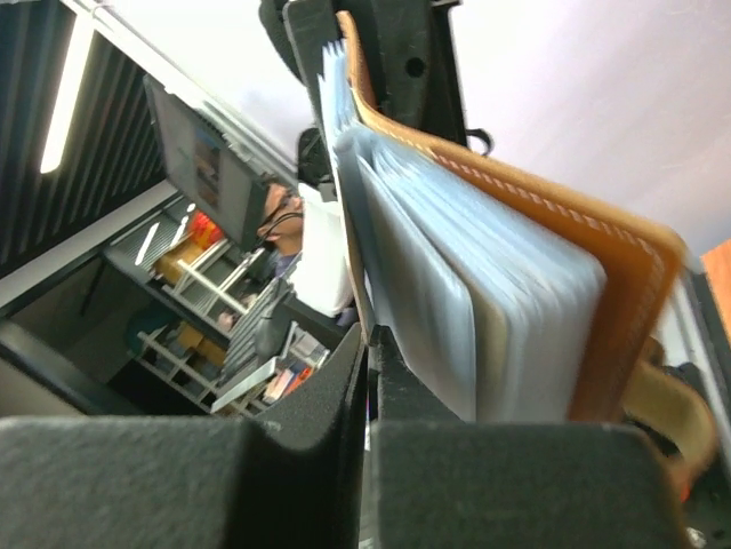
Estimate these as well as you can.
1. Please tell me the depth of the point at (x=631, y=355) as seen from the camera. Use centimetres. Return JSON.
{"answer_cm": 11.3}
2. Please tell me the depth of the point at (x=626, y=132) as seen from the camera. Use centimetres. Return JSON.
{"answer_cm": 59.4}
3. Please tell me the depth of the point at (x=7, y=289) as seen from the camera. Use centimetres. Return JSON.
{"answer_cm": 365.0}
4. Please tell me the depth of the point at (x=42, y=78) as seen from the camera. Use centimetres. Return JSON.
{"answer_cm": 286.6}
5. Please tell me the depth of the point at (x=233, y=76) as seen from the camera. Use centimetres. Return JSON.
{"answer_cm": 73.2}
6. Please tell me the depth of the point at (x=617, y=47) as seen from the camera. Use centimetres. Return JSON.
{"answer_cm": 54.8}
